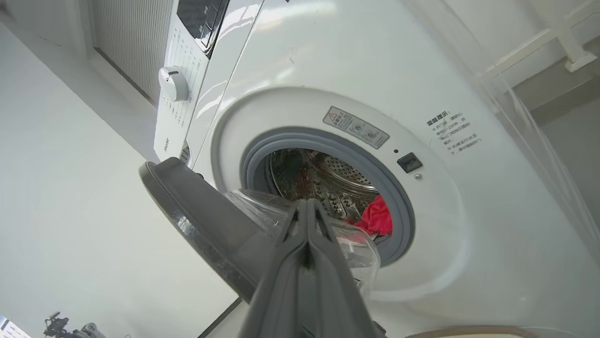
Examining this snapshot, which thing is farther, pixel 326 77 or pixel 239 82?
pixel 239 82

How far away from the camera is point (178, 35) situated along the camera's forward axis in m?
0.313

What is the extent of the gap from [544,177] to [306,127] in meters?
0.253

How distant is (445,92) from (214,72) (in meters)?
0.278

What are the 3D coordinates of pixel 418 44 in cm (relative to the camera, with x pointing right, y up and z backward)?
(10.1, 12.1, -19.0)

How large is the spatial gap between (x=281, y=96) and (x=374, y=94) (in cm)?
12.0

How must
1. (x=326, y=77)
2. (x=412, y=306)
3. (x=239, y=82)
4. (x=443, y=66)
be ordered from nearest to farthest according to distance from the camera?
1. (x=443, y=66)
2. (x=326, y=77)
3. (x=239, y=82)
4. (x=412, y=306)

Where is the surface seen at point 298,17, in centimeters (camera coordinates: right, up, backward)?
(0.1, 16.5, -21.9)

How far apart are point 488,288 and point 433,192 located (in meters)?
0.180

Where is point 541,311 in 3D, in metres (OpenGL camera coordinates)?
(0.339, -0.172, -0.301)

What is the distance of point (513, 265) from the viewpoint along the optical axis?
0.277 m

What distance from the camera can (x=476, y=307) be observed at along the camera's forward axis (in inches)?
14.04

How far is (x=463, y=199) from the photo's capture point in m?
0.258

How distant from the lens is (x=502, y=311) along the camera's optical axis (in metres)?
0.334

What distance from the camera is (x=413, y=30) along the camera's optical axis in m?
0.185

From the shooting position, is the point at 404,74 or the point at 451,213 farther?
the point at 451,213

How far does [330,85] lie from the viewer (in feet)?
0.816

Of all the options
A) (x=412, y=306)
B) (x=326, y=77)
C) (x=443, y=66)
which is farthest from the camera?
(x=412, y=306)

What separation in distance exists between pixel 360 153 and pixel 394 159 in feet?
0.136

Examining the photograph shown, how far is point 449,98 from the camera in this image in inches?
7.98

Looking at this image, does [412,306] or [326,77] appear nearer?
[326,77]

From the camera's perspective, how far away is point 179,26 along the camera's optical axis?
0.301 meters
